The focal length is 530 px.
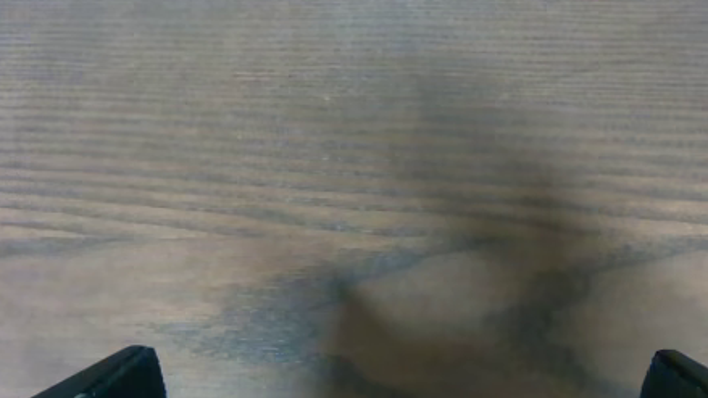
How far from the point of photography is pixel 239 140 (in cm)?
23.2

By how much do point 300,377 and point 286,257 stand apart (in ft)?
0.15

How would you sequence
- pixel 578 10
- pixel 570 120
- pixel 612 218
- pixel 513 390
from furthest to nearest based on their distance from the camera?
pixel 578 10 > pixel 570 120 > pixel 612 218 > pixel 513 390

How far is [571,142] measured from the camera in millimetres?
214

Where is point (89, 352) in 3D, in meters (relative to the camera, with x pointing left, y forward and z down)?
(0.097, 0.202, 0.056)

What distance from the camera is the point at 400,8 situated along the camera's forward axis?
0.25m

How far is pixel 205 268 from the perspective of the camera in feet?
0.69

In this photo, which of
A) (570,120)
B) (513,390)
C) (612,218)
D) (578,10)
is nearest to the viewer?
(513,390)

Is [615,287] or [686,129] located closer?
[615,287]

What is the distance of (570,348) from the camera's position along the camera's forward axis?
181mm

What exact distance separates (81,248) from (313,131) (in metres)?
0.10

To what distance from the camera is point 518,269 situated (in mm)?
195

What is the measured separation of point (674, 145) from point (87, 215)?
0.25 metres

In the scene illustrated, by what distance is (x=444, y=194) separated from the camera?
0.21 metres

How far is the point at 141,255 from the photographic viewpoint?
21.5 cm

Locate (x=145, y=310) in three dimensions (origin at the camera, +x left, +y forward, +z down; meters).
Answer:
(0.078, 0.206, 0.042)

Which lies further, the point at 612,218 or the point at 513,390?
the point at 612,218

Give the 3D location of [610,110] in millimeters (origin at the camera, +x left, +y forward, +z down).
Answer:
(-111, 218, -39)

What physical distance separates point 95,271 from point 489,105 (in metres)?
0.18

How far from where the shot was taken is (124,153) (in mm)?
236

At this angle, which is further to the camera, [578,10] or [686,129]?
[578,10]

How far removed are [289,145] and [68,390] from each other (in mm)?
160

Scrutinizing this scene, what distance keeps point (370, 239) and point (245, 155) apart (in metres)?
0.07
